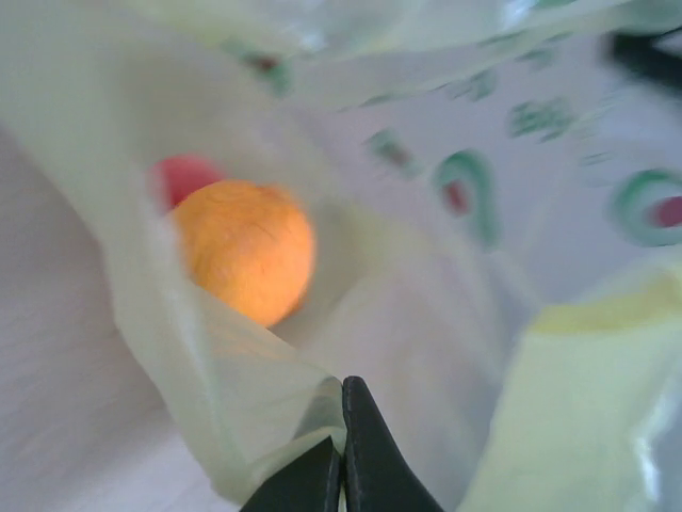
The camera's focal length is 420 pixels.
Query: Range to pixel (x=31, y=129)? Measure in centimetres. Number only.
Result: 21.1
Query: Estimate the camera's range to pixel (x=127, y=480). Measure in centimetres. Number only.
Result: 19.9
Query: In this picture, how far from the camera is pixel (x=115, y=321)? Measure in centimetres. Number only.
Result: 21.6
